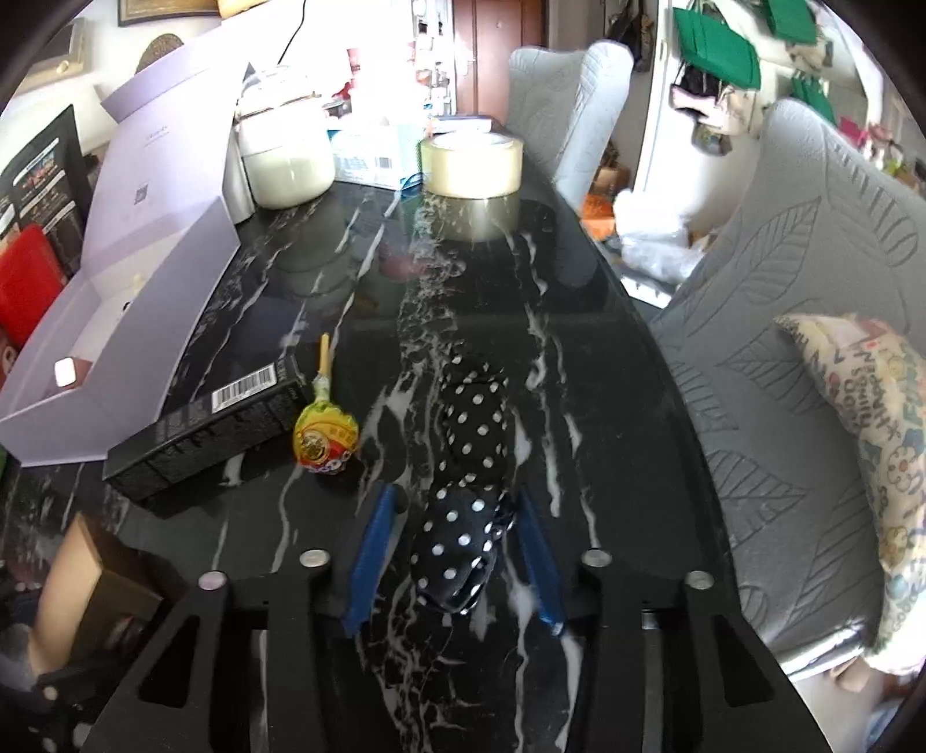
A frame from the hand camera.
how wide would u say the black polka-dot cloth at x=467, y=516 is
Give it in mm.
Approximately 24 millimetres.

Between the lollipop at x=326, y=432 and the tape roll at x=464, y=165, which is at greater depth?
The tape roll.

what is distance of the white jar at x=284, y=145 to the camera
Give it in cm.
Approximately 25.6 centimetres.

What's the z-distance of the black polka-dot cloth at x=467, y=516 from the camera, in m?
Approximately 0.103 metres.

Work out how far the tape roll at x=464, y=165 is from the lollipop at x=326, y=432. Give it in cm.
Approximately 27.9 centimetres.

